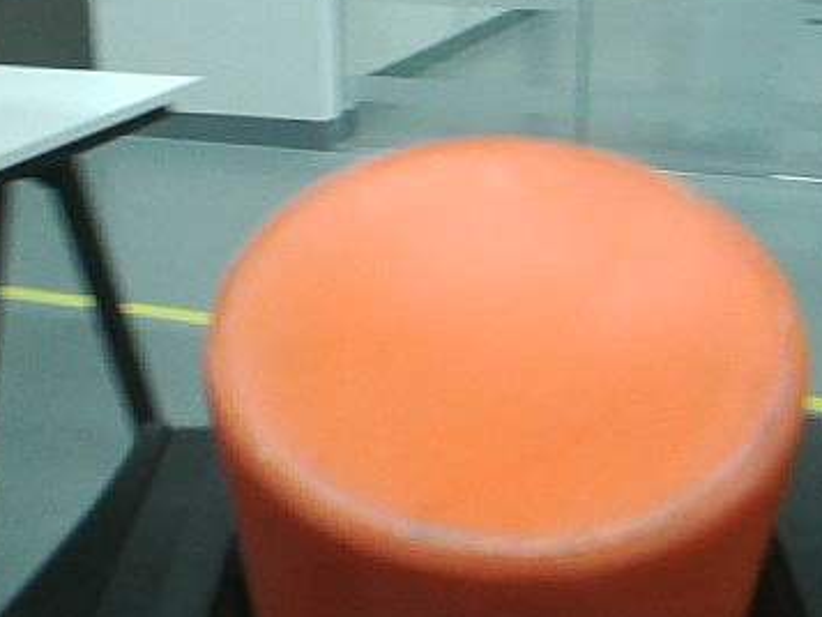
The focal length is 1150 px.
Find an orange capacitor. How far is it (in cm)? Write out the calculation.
Pixel: (507, 362)
Opposite edges: (224, 456), (793, 456)
Size in pixels = 793 - 224 = 569 px
Physical size ≈ 3.8 cm
Distance = focal length * physical size / size in pixels = 1150 * 3.8 / 569 = 7.7 cm
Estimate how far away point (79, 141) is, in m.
1.438
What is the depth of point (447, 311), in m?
0.082
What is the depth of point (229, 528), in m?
0.092
